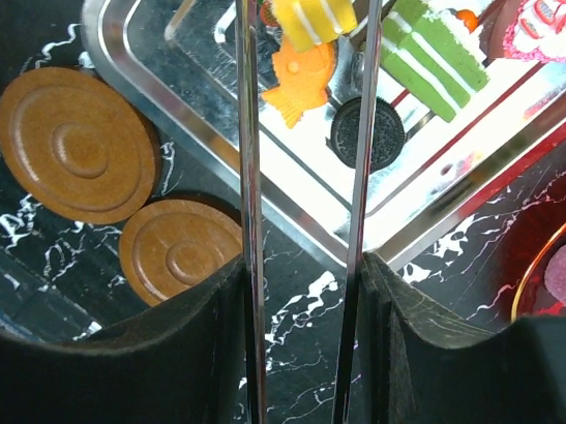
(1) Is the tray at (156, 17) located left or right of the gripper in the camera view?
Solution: left
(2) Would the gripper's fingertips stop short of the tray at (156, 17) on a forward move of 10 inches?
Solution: no
